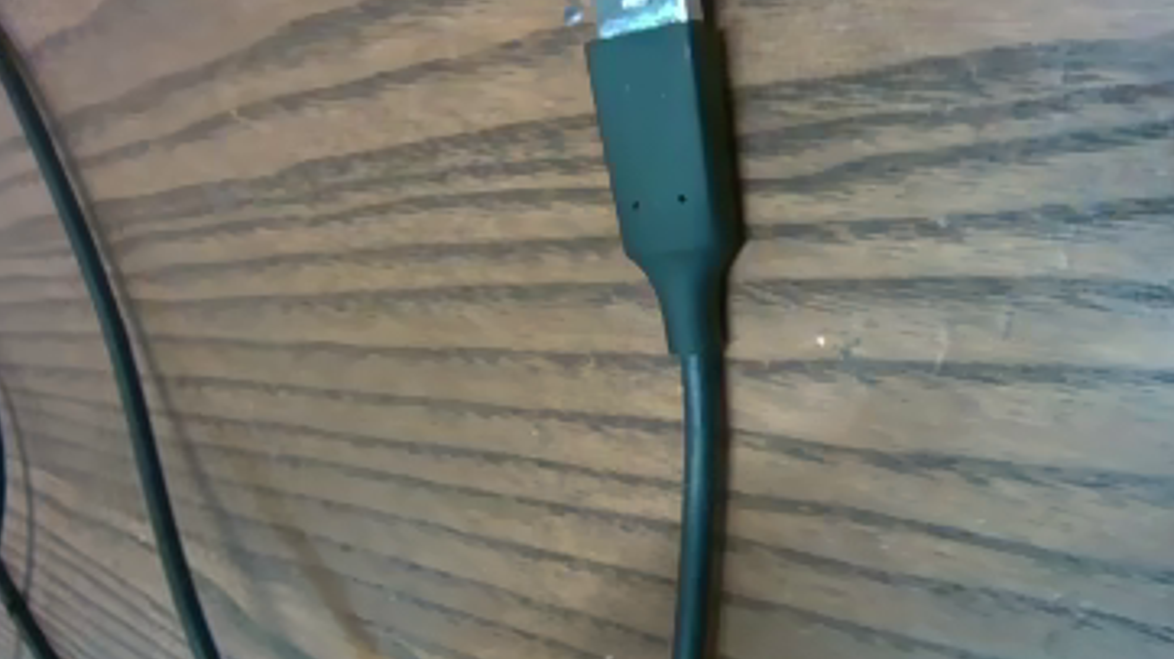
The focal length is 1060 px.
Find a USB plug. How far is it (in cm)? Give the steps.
Location: (659, 53)
Edge pixels: (605, 142), (726, 120)
Apparent span = sqrt((726 - 605)^2 + (142 - 120)^2) = 123 px
Real span ≈ 1.4 cm
Distance from the camera = focal length * real span / apparent span = 1060 * 1.4 / 123 = 12.1 cm
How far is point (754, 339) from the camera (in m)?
0.127
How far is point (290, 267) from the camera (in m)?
0.177
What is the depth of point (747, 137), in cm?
12.1
